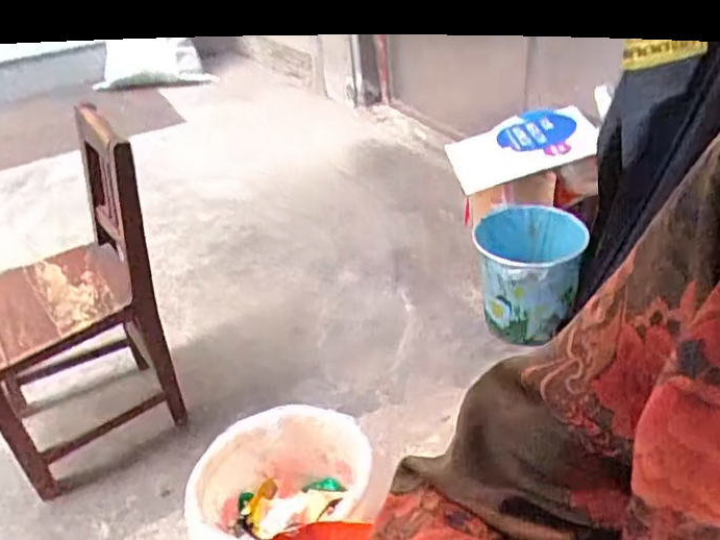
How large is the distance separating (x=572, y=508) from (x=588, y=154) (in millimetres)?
972

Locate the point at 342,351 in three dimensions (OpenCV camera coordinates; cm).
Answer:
(-3.5, 16.6, 130.0)

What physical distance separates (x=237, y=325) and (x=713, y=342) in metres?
1.292

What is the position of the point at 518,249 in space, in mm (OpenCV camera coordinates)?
(307, -39, 1230)

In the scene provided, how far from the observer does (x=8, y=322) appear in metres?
1.040

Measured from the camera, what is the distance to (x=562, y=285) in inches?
43.79

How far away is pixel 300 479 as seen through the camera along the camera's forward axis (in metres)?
0.915

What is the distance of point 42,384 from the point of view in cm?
126.9

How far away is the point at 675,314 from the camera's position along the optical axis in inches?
9.45

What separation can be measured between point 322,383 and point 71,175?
4.090 feet

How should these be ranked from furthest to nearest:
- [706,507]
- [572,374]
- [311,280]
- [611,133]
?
[311,280], [611,133], [572,374], [706,507]

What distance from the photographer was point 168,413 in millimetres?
1186

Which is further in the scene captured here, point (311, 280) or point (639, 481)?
point (311, 280)

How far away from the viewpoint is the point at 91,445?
113.0cm

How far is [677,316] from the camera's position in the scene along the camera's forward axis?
23.9cm

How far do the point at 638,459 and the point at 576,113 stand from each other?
115.9cm

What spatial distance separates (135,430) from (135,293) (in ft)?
0.920

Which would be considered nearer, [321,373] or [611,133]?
[611,133]

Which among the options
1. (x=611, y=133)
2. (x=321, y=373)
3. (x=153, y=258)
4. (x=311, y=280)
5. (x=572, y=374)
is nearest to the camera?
(x=572, y=374)

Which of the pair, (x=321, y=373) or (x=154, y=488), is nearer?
(x=154, y=488)

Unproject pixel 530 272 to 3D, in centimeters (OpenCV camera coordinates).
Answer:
(29.0, 0.5, 107.8)

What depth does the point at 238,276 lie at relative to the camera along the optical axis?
4.898 feet

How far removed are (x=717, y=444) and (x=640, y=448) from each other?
24 mm
